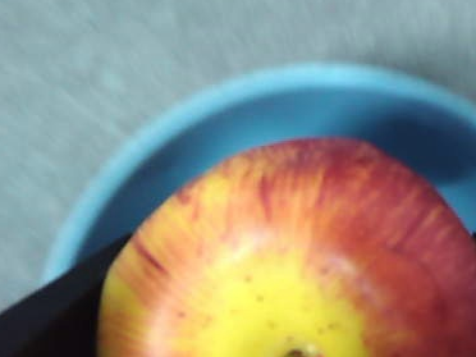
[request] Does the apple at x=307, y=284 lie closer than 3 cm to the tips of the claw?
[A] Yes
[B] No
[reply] [B]
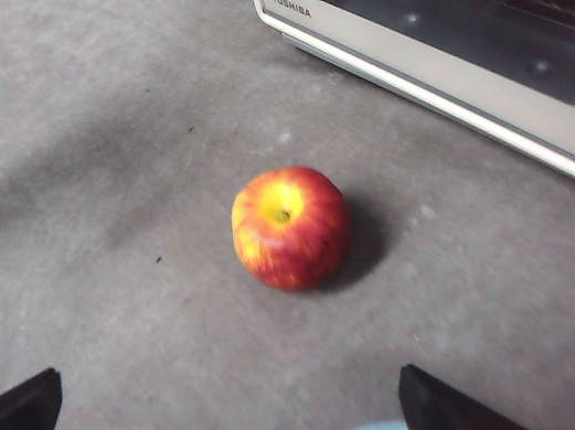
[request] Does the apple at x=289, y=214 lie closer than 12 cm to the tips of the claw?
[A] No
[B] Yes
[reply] [A]
